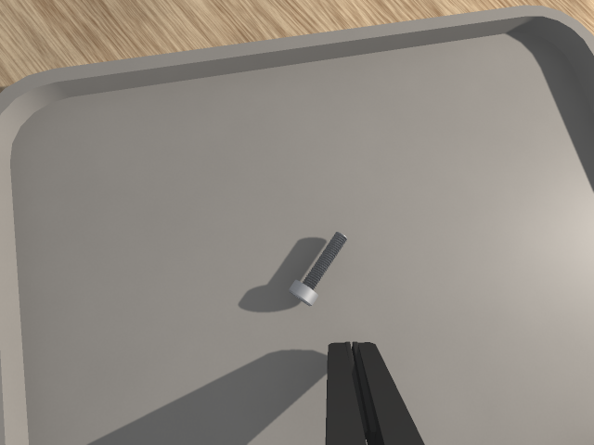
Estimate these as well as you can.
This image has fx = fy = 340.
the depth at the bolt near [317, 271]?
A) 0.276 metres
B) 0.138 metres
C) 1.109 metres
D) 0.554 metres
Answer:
B
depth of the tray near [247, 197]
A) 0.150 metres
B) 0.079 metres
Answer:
A
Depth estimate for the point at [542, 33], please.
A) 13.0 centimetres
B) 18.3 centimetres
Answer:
B
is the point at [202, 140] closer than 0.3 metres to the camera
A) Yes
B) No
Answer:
A
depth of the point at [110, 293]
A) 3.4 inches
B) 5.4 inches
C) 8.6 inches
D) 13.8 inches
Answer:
B
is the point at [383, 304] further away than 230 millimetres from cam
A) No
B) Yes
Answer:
A
